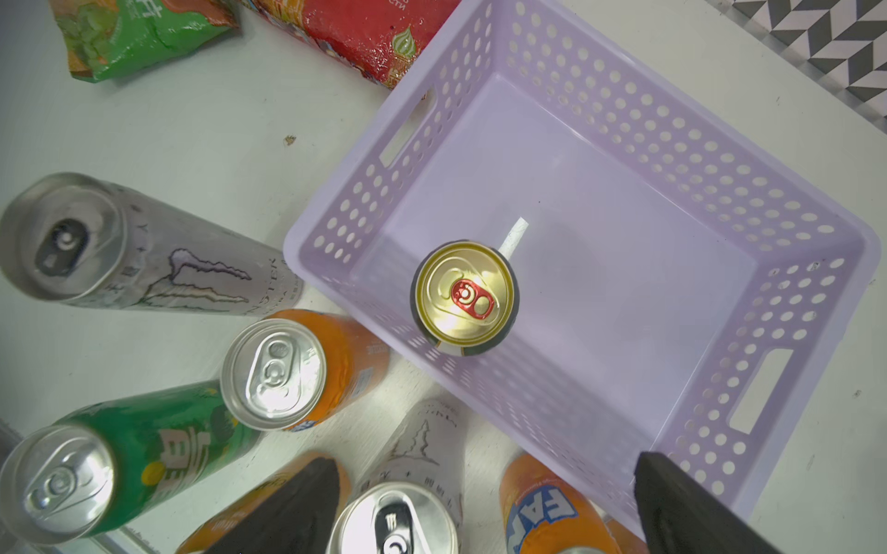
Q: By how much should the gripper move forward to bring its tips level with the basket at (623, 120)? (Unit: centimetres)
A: Roughly 22.5 centimetres.
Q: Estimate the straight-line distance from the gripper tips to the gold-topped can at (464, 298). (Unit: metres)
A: Close to 0.093 metres.
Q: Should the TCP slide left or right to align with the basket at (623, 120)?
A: Right, as far as I can tell.
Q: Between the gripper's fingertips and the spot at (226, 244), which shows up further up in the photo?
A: The spot at (226, 244) is further up in the photo.
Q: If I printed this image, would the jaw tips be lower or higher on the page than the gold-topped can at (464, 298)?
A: In the image, the jaw tips appear lower than the gold-topped can at (464, 298).
